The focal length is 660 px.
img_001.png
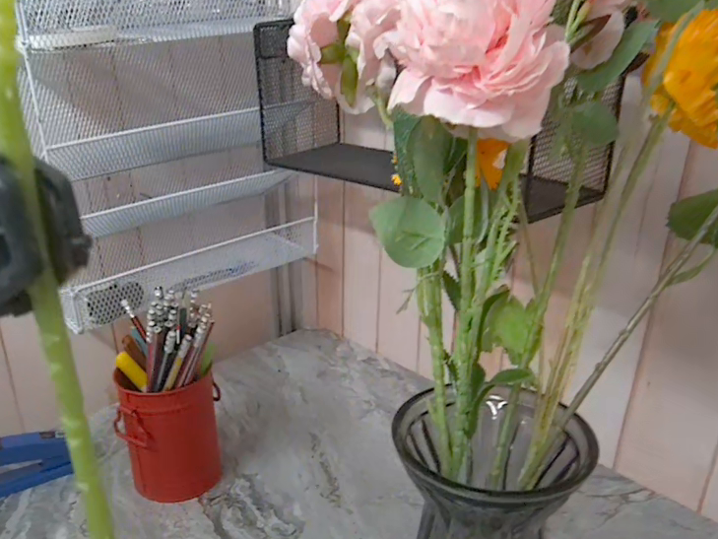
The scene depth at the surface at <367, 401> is 78.0 centimeters.
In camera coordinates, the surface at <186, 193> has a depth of 72.5 centimeters.
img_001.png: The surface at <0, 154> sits 9.9 centimeters from the camera.
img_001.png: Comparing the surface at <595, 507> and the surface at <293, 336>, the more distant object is the surface at <293, 336>.
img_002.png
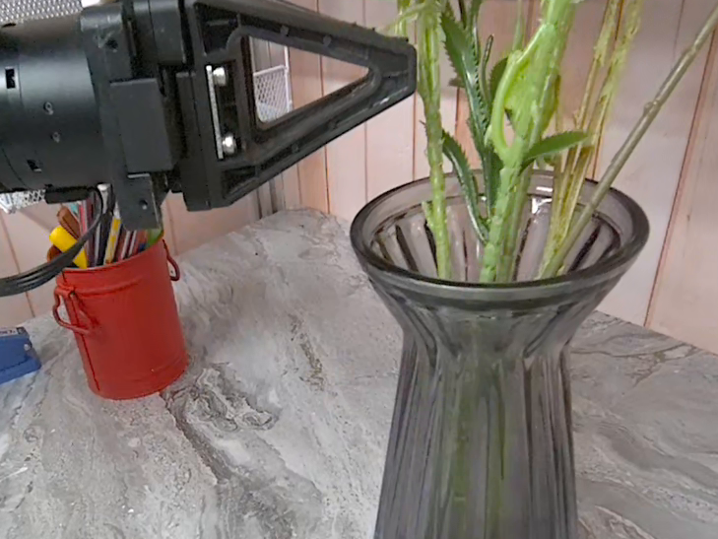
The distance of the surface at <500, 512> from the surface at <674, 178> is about 36.5 centimeters.
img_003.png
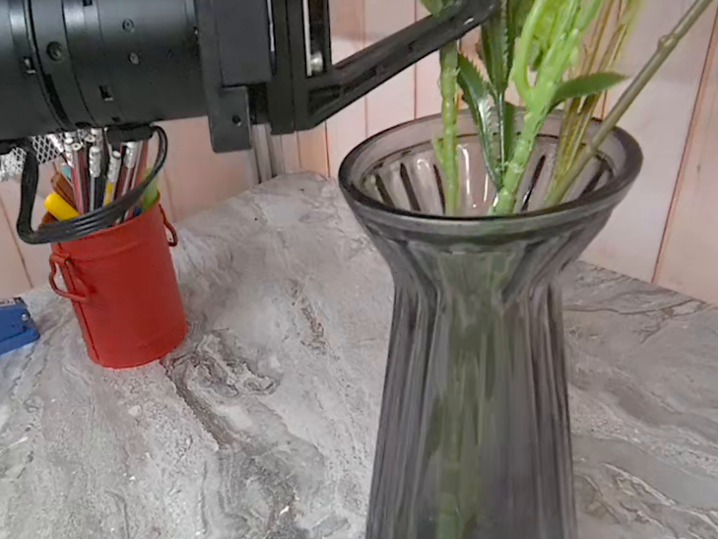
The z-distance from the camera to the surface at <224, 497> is 40.5 centimeters.
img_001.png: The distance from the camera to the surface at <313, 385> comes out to 81.9 centimeters.
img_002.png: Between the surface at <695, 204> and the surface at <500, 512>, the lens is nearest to the surface at <500, 512>.
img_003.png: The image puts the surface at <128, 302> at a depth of 51.5 centimeters.
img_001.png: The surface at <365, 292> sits 88.3 centimeters from the camera.
